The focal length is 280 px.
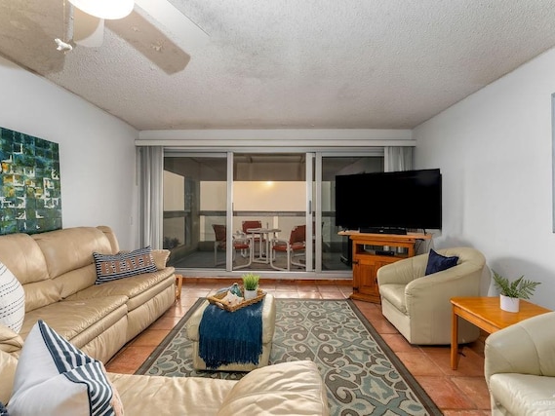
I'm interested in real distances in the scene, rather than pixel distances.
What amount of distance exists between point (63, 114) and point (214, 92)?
1611mm

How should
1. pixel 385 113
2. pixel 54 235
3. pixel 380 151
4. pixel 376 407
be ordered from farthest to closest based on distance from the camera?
pixel 380 151
pixel 385 113
pixel 54 235
pixel 376 407

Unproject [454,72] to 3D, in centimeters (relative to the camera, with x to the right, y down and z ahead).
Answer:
(159, -122, 256)

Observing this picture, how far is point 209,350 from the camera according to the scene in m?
2.03

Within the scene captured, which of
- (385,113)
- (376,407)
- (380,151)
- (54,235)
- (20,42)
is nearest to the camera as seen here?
(376,407)

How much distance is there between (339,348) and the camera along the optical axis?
2.46 meters

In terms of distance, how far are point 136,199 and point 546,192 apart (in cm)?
483

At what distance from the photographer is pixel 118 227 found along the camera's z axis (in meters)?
3.96

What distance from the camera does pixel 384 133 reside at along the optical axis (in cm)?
437

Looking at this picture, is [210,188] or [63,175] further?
[210,188]

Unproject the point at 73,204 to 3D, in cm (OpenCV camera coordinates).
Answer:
(-227, -4, 311)

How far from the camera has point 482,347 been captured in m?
2.49

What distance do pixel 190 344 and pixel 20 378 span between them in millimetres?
1902

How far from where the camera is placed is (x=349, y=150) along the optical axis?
448cm

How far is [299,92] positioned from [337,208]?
1890 mm

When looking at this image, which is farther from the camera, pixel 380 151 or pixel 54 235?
pixel 380 151

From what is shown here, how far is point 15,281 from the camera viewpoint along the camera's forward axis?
182cm

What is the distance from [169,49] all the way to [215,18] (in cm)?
51

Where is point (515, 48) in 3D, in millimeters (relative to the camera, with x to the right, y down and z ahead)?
(1807, -1216, 2159)

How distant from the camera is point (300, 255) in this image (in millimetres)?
5571

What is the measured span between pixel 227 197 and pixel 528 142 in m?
3.70

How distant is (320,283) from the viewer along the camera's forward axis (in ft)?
14.9
